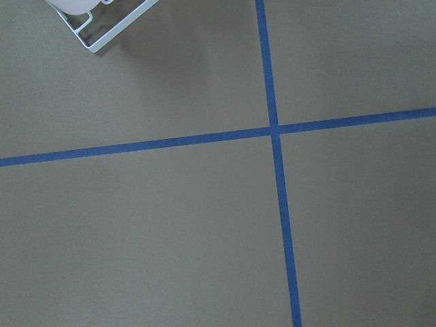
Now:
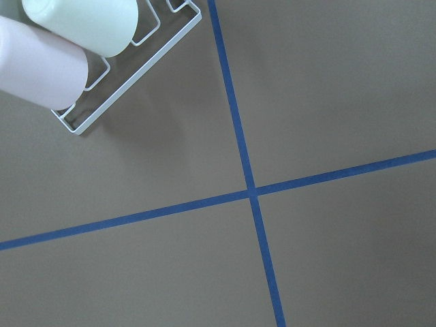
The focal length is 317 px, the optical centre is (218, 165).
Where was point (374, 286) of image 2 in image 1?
[389, 235]
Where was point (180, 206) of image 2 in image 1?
[198, 138]
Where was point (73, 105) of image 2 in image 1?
[90, 19]
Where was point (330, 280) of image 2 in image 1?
[345, 225]
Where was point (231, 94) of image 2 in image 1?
[262, 22]
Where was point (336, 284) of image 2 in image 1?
[350, 230]
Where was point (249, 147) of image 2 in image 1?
[276, 82]
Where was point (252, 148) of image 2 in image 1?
[279, 84]
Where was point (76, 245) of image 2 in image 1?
[86, 169]
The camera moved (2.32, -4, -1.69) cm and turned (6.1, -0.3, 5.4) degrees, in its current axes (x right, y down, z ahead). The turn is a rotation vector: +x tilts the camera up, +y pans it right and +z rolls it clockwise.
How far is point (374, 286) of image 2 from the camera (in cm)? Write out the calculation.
Same point in image 1: (389, 235)
Lens distortion: small
Without the rotation = (389, 235) rotated by (-6.1, 0.3, -5.4) degrees = (403, 254)
Disparity in y = 254 - 286 = -32 px
Pixels from centre = 254 - 165 = 89 px
Depth = (focal length · move down - pixels from centre · move ahead) / disparity = (317 · (-4) - 89 · (-1.69)) / (-32) = (-1268 - (-150.41)) / (-32) = -1117.59 / (-32) = 34.9 cm
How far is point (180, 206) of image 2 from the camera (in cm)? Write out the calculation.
Same point in image 1: (198, 138)
Lens distortion: small
Without the rotation = (198, 138) rotated by (-6.1, 0.3, -5.4) degrees = (199, 174)
Disparity in y = 174 - 206 = -32 px
Pixels from centre = 174 - 165 = 9 px
Depth = (focal length · move down - pixels from centre · move ahead) / disparity = (317 · (-4) - 9 · (-1.69)) / (-32) = (-1268 - (-15.21)) / (-32) = -1252.79 / (-32) = 39.1 cm
